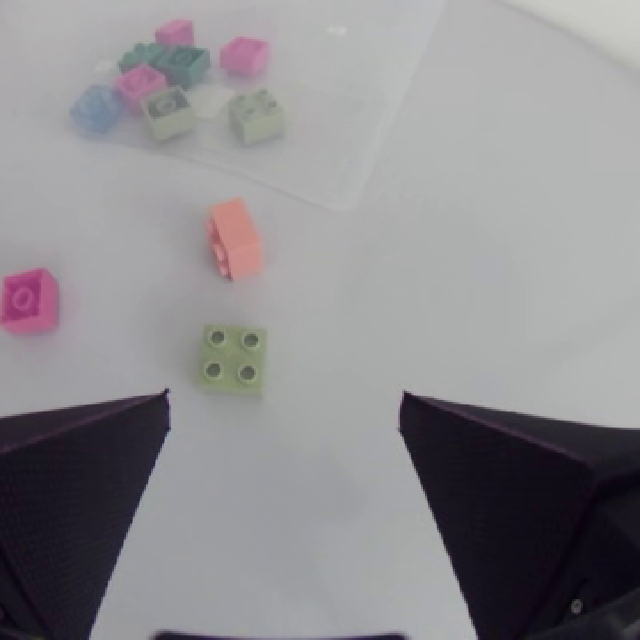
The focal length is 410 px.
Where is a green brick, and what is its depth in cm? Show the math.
Location: (235, 356)
Edge pixels: (230, 392), (235, 328)
Apparent size = √((235 - 230)² + (392 - 328)²) = 64 px
True size ≈ 3.1 cm
Depth = focal length × true size / apparent size = 410 × 3.1 / 64 = 19.9 cm
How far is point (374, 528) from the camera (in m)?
0.17
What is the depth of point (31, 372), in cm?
19.9
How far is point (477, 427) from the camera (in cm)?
6.9
